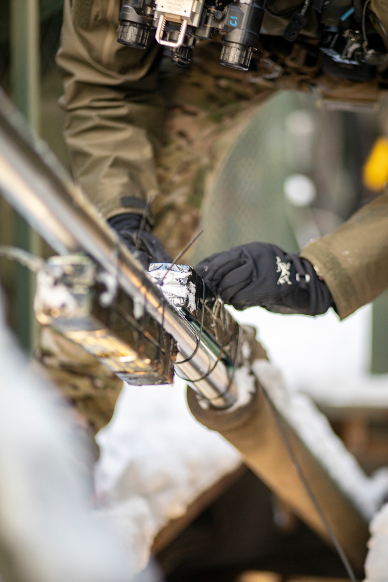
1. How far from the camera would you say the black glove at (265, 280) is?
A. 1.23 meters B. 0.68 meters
A. 1.23 meters
